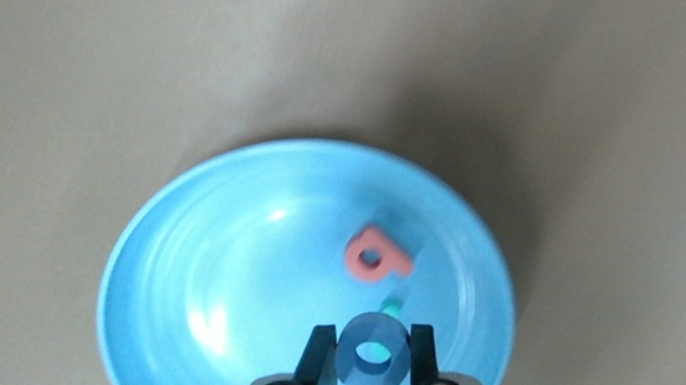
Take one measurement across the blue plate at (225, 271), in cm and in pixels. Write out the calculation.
Real size ≈ 18.3 cm
Edge pixels: (101, 284), (503, 261)
Size in the image = √((503 - 101)² + (284 - 261)²) = 403 px
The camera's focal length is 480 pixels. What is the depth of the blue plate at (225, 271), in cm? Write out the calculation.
Distance = focal length × real size / size in the image = 480 × 18.3 / 403 = 21.8 cm
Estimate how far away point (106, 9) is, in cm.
21.0
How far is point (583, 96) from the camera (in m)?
0.238
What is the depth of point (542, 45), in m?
0.229
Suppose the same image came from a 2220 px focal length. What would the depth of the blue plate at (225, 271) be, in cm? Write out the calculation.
Distance = focal length × real size / size in the image = 2220 × 18.3 / 403 = 100.8 cm
